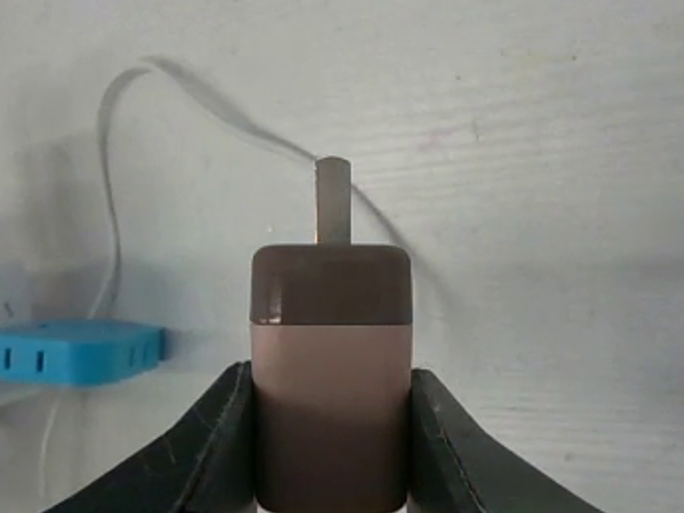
Compute the depth of pixel (531, 50) in camera coordinates. Give it in centimetres. Number only. 21.9
How far away from the viewer does pixel (499, 348) sit? Give it in centimetres. Number only. 23.2
What depth does the camera see pixel (661, 242) at? Give it in centimetres. Number only. 20.2
